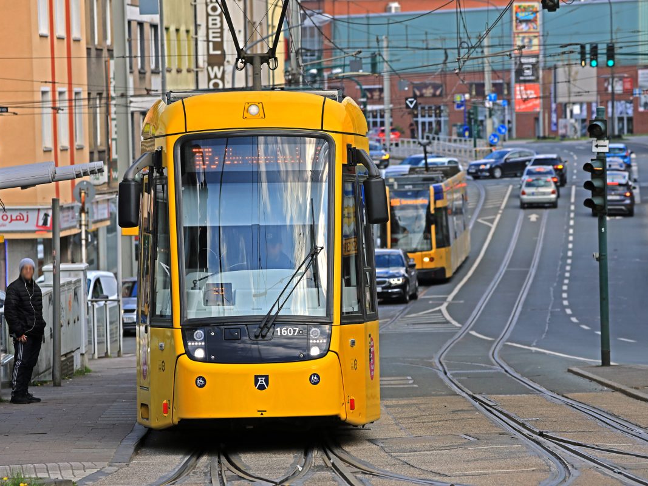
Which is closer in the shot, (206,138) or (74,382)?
(206,138)

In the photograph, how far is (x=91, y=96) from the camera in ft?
153

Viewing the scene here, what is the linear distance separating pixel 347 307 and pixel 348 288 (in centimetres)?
19

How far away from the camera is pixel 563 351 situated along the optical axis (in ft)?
90.2

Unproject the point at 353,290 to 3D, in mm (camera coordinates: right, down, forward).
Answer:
(265, 433, 12209)

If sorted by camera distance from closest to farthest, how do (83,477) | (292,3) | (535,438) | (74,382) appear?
(83,477) < (535,438) < (74,382) < (292,3)

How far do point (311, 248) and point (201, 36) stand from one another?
49.2 meters

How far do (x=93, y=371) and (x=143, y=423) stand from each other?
11.5 meters

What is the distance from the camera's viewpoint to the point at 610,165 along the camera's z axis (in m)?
74.2

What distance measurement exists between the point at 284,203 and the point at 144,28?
41.7 metres

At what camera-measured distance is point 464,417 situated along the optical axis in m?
14.8

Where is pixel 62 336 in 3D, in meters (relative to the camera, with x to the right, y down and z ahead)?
(-4.13, 1.47, 21.27)

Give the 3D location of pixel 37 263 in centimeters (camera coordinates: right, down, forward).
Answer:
(-864, 63, 4076)

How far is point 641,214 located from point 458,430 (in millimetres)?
54395

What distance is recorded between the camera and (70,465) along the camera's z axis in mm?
10932

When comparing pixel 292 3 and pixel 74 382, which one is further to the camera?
pixel 292 3

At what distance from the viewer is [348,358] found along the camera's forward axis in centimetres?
1193

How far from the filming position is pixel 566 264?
50.4m

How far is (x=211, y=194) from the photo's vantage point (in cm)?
1215

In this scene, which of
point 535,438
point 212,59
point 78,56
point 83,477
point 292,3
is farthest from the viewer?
point 212,59

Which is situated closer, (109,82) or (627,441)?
(627,441)

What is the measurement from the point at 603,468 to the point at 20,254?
3203cm

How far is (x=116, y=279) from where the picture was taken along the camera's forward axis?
40327 millimetres
